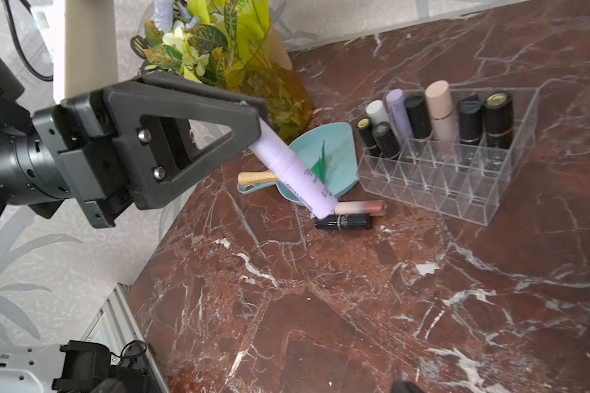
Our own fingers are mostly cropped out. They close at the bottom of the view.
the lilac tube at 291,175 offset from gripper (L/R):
Right: 2.1cm.
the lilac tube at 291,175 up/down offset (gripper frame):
Up: 3.9cm.
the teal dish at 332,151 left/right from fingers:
Right: 12.4cm.
